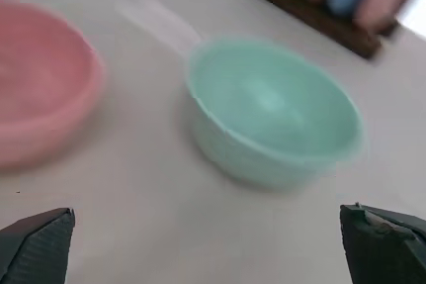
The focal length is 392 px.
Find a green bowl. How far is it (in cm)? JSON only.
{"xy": [271, 122], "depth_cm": 33.5}
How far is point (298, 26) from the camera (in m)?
0.503
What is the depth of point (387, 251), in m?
0.077
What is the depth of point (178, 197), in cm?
26.1
